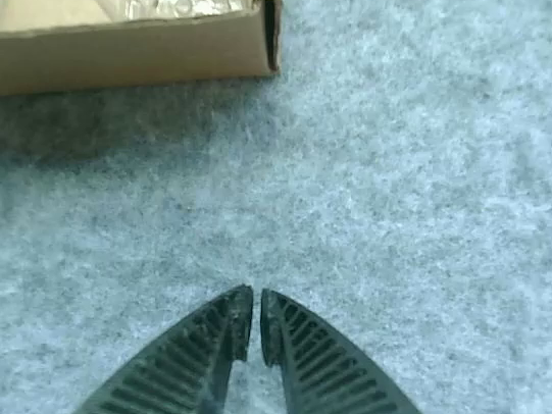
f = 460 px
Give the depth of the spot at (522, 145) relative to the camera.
13.7cm
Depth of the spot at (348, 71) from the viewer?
14.5cm
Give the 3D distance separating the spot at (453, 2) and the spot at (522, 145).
5.1cm
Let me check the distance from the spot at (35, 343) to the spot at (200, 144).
7.7cm
